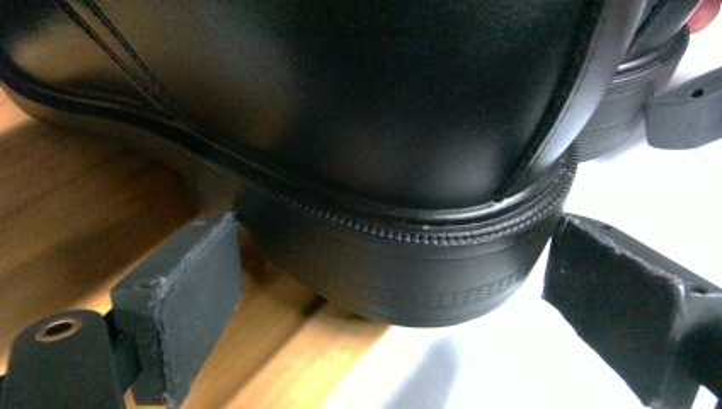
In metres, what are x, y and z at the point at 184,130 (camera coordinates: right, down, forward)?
(-0.042, -0.018, 0.087)

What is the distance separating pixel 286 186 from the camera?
77 millimetres

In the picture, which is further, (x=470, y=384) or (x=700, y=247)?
(x=700, y=247)

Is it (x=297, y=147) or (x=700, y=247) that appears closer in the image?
(x=297, y=147)

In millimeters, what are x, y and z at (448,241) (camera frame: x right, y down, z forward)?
(16, 7, 69)

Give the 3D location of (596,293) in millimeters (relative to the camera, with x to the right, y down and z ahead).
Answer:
(49, 19, 77)

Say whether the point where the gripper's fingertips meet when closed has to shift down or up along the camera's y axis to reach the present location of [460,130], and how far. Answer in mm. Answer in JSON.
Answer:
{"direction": "up", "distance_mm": 21}

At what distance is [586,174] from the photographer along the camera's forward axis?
16.4 centimetres

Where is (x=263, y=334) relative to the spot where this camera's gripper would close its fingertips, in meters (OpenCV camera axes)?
(-0.040, 0.033, 0.001)

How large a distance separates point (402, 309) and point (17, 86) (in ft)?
0.43

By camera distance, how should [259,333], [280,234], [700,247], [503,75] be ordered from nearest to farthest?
[503,75], [280,234], [259,333], [700,247]

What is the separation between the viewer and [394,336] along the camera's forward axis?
12.2 cm

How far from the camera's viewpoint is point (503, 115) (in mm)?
65

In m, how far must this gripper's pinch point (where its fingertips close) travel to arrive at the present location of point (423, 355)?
0.04

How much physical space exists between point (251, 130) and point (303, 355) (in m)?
0.07

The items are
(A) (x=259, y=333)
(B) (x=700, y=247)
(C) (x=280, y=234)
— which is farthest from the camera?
(B) (x=700, y=247)

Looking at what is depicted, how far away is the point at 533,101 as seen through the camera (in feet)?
0.21

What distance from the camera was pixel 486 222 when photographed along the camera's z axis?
0.07 m

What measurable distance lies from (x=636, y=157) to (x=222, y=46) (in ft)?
0.61

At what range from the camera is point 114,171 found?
0.487 ft

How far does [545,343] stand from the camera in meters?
0.12

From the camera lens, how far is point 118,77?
85 millimetres

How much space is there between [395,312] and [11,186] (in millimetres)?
160

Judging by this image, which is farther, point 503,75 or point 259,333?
point 259,333

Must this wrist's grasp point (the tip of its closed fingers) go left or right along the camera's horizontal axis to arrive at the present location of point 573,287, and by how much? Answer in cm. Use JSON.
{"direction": "right", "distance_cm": 3.9}

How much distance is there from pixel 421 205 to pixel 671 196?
154mm

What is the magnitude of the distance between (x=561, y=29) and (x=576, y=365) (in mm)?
110
